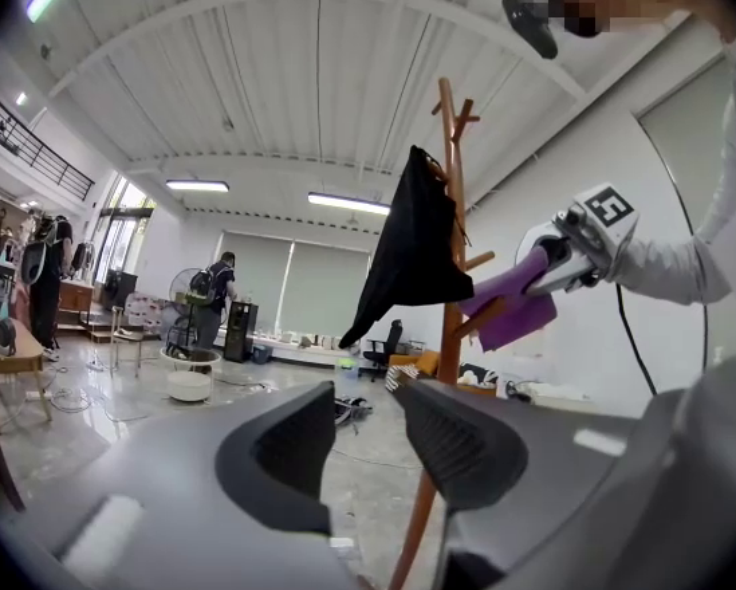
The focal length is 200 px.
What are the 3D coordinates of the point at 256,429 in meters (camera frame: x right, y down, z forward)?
(-0.034, 0.042, 0.052)

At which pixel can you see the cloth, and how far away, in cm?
(520, 299), 21.7 cm

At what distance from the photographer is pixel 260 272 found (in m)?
3.921

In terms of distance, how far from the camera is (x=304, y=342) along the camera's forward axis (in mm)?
3831

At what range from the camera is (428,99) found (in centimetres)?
124.6

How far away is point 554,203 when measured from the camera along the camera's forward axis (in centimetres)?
125.5

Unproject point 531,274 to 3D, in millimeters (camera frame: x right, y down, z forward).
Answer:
(190, -23, 196)

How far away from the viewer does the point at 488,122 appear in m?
1.310

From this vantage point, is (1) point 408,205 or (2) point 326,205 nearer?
(1) point 408,205

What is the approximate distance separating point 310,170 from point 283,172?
13.51 inches

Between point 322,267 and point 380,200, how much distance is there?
1875 millimetres

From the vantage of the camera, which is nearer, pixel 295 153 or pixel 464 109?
pixel 464 109

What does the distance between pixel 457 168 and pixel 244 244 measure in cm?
464.3

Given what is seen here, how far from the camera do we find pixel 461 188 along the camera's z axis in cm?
33.0

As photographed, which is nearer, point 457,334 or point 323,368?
point 457,334

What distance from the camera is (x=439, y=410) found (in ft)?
0.244

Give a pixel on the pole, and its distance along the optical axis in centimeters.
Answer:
(449, 357), 28.8 centimeters

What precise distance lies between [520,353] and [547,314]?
4.866ft

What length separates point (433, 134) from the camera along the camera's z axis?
5.296 feet
